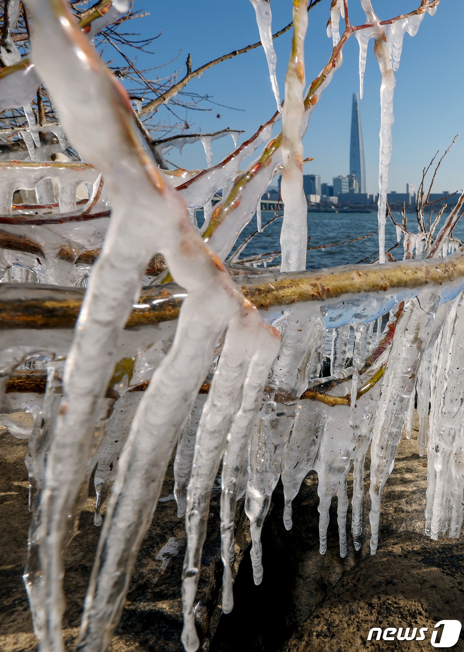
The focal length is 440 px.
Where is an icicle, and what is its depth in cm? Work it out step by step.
Location: (280, 414)
Opposite edges: (255, 582), (306, 308)
Size in pixels = √((306 − 255)² + (582 − 308)²) = 279 px
Actual size ≈ 27.0 cm
Depth = focal length × actual size ÷ size in pixels = 440 × 27.0 ÷ 279 = 42.6 cm
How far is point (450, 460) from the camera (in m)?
0.556
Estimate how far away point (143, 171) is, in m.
0.207
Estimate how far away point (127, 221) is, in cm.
21.2
